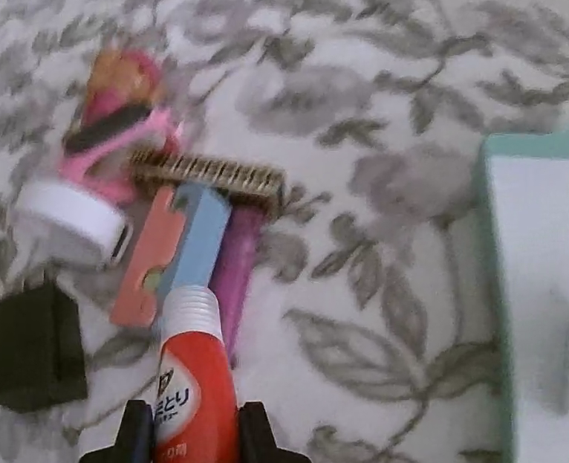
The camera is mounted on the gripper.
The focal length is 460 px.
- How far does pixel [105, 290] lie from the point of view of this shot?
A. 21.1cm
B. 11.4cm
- A
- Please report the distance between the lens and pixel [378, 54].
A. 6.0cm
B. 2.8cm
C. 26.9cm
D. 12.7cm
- C
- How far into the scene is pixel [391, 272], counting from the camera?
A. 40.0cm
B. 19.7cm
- B
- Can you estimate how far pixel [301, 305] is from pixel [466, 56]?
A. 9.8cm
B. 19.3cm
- B
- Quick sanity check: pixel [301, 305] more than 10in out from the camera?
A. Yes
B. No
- B
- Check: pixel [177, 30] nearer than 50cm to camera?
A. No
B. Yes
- B
